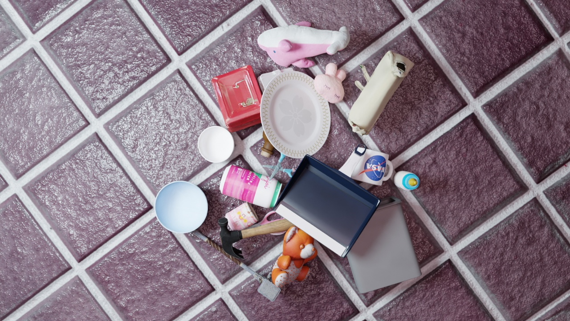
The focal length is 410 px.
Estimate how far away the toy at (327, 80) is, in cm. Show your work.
Opposite edges: (331, 62), (331, 103)
Actual size ≈ 11.6 cm
Size in the image = 103 - 62 = 41 px
Depth = focal length * actual size / size in the image = 410 * 11.6 / 41 = 116.0 cm
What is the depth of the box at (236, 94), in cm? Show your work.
Opposite edges: (230, 71), (249, 127)
Actual size ≈ 16.5 cm
Size in the image = sqrt((249 - 230)^2 + (127 - 71)^2) = 59 px
Depth = focal length * actual size / size in the image = 410 * 16.5 / 59 = 114.7 cm
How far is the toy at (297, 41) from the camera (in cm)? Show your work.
Opposite edges: (260, 48), (347, 28)
Actual size ≈ 24.9 cm
Size in the image = sqrt((347 - 260)^2 + (48 - 28)^2) = 89 px
Depth = focal length * actual size / size in the image = 410 * 24.9 / 89 = 114.7 cm
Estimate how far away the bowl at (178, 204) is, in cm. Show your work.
Opposite edges: (154, 207), (208, 207)
Actual size ≈ 15.5 cm
Size in the image = 208 - 154 = 54 px
Depth = focal length * actual size / size in the image = 410 * 15.5 / 54 = 117.7 cm
